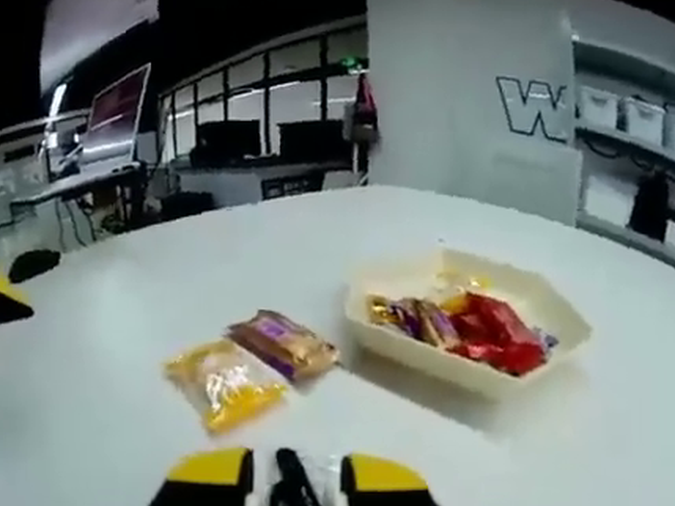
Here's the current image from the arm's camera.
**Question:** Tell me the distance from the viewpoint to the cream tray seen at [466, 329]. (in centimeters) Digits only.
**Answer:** 23.1

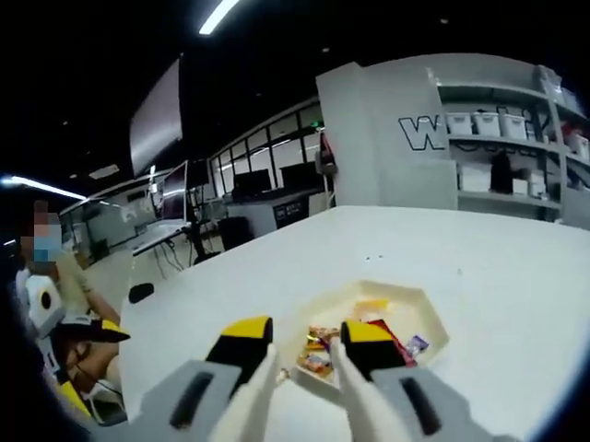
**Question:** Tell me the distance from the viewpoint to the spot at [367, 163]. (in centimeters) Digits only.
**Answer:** 227.8

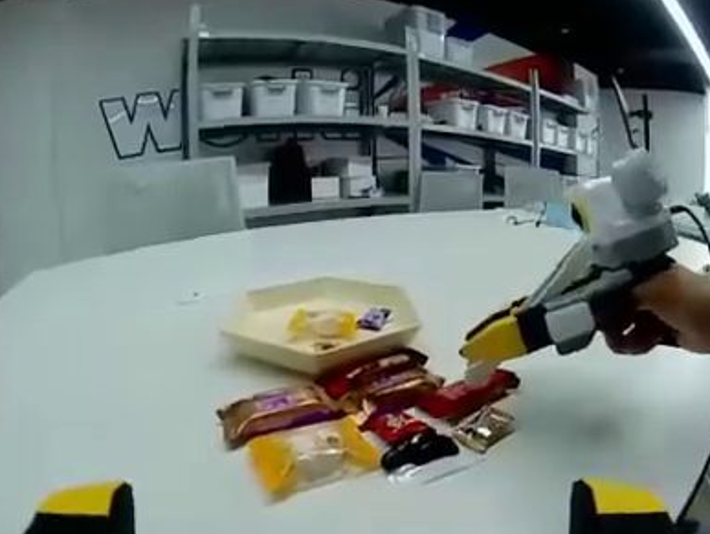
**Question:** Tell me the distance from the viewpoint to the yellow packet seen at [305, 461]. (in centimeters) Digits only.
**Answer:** 21.0

